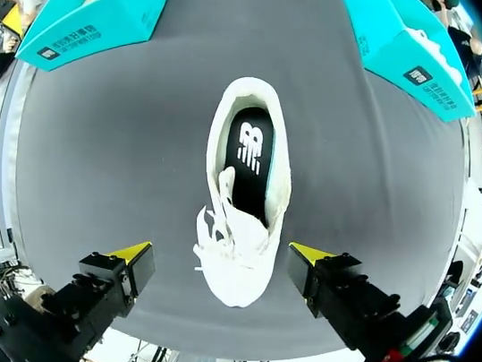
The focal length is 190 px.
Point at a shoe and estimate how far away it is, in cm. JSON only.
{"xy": [248, 169], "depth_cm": 22.2}
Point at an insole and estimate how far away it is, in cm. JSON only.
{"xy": [252, 133], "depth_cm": 21.6}
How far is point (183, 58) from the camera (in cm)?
25.9
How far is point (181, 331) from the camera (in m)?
0.284
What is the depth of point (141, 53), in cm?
26.4
